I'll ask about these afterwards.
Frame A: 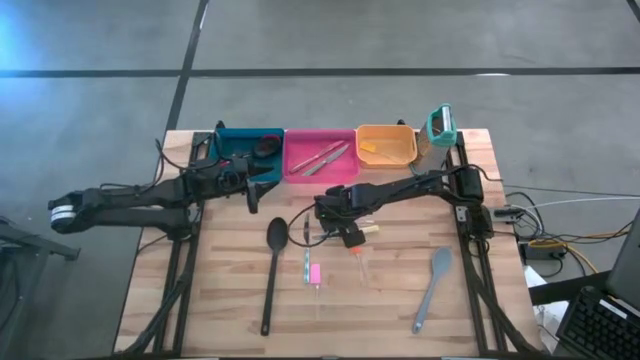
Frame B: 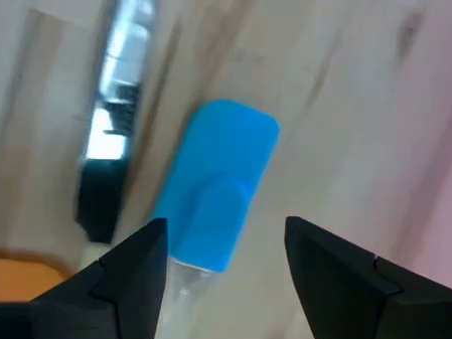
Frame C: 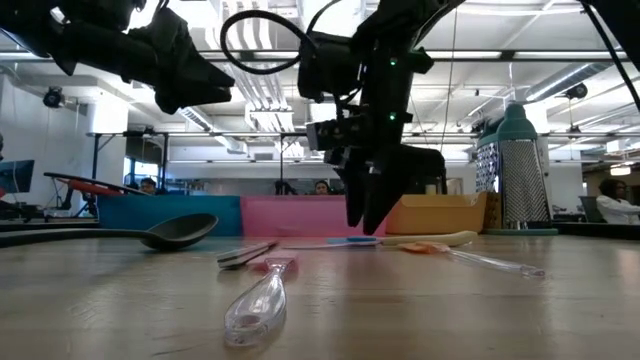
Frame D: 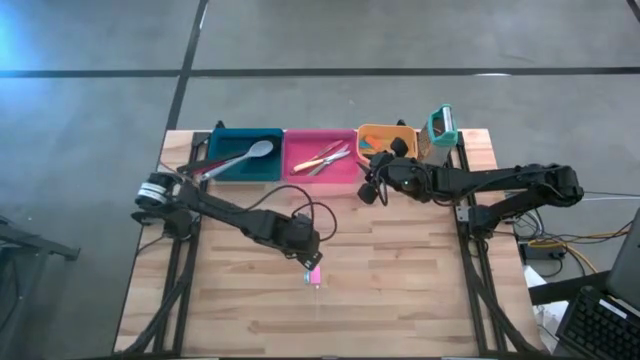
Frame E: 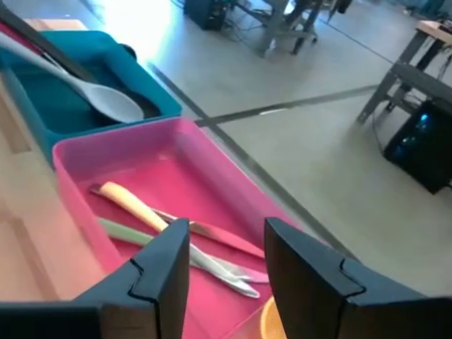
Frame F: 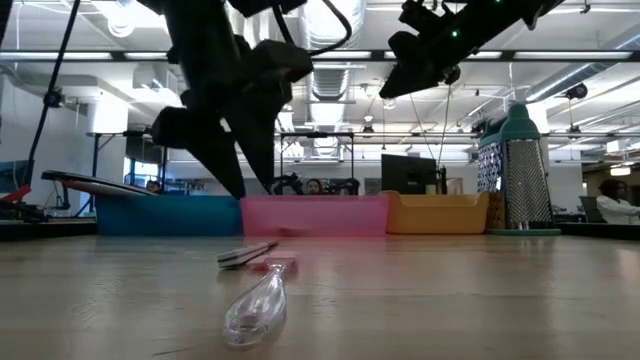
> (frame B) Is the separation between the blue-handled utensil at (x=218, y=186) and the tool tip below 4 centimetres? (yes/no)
yes
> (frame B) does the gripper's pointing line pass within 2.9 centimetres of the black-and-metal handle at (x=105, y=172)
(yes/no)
no
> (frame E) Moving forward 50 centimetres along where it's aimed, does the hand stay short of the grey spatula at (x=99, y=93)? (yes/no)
no
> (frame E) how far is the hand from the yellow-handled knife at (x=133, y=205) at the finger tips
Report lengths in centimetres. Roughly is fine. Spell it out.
twenty-eight centimetres
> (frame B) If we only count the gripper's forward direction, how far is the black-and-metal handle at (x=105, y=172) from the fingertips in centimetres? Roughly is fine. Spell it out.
one centimetre
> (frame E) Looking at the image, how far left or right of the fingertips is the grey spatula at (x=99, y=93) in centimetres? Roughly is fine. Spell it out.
left sixteen centimetres
